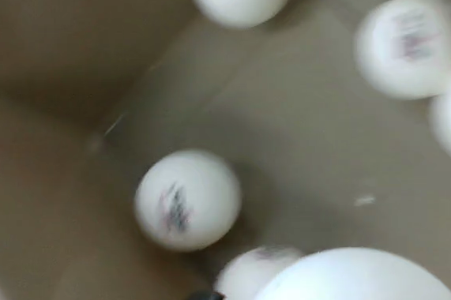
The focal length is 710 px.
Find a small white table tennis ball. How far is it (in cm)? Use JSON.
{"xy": [188, 200], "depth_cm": 28.5}
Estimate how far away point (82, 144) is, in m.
0.321
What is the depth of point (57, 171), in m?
0.291
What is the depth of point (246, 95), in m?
0.320
